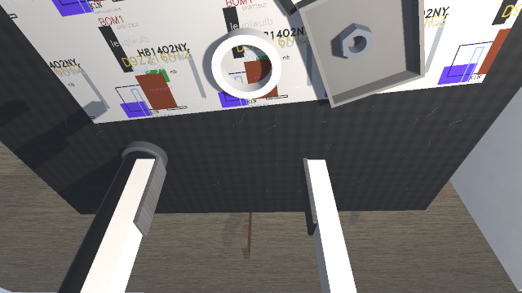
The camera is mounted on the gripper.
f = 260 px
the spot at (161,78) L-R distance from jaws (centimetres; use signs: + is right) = -14.5
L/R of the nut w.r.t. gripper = right
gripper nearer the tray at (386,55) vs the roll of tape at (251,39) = roll of tape
